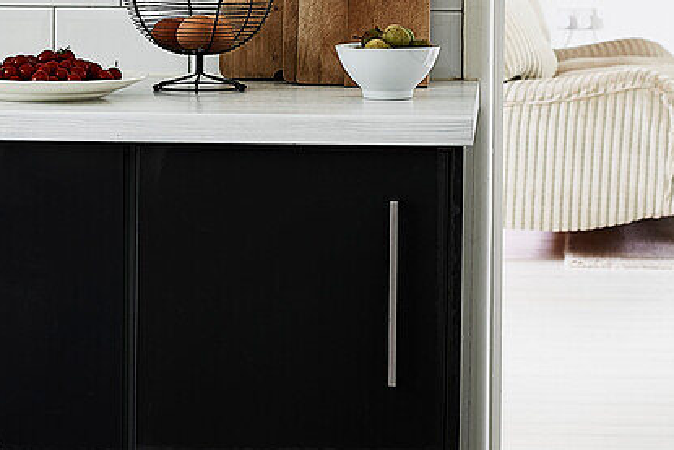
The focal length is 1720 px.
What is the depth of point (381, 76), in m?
2.49
